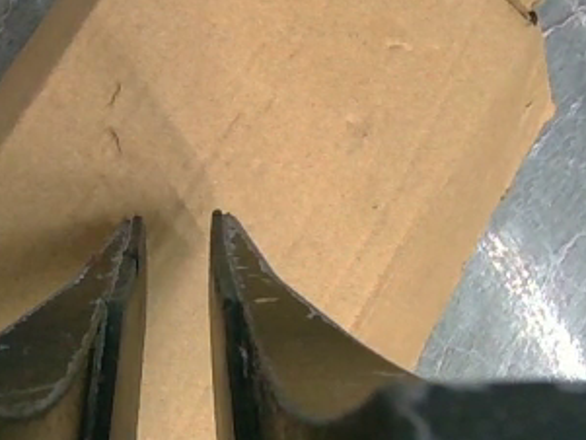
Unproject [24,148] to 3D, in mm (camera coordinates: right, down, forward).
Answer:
(-49, -13, 135)

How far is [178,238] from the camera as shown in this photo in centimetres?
15.4

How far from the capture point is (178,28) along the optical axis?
0.478 ft

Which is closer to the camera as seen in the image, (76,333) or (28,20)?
(76,333)

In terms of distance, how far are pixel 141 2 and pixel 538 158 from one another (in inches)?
6.76

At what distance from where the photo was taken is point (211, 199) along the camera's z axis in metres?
0.156

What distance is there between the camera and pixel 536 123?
0.200 metres

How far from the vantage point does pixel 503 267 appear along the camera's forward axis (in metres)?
0.270

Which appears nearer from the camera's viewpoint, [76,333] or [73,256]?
[76,333]

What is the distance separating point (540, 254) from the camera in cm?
27.7

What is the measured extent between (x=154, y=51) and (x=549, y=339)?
197 mm

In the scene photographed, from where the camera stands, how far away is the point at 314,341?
0.296ft

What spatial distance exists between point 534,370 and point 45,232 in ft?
0.655

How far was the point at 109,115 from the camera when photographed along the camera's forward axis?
0.467 feet

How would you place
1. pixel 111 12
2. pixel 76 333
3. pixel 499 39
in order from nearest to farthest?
pixel 76 333, pixel 111 12, pixel 499 39

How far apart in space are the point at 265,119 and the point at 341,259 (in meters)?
0.037

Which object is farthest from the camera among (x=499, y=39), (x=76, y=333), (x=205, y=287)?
(x=499, y=39)

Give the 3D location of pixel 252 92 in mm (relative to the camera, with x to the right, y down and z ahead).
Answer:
(-8, -26, 156)

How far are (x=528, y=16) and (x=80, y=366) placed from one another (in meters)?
0.150

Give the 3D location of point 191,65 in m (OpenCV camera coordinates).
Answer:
(-0.020, -0.031, 0.149)

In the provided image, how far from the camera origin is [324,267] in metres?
0.173

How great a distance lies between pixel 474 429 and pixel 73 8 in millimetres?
134
